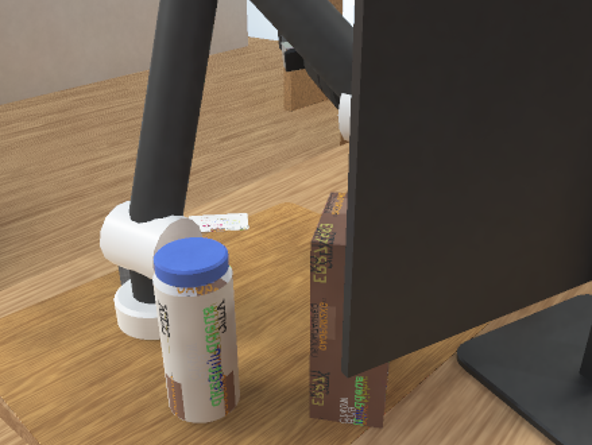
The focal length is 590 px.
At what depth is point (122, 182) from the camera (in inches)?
108.08

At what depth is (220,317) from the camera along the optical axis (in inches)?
18.30

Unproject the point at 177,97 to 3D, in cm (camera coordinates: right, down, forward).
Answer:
(-11.2, -11.8, 56.0)

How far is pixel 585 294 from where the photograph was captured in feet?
2.190

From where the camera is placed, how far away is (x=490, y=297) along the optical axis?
1.422 ft

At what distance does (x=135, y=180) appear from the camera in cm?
58.4

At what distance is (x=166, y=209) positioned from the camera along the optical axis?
58.0 centimetres

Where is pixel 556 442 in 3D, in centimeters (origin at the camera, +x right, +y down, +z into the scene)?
(21.4, 18.1, 48.1)

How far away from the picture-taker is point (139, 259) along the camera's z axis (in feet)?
1.877

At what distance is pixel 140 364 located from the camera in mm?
578

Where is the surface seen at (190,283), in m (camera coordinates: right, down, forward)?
(-0.079, 0.046, 0.443)

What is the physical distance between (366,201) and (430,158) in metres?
0.049

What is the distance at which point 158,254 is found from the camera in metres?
0.463
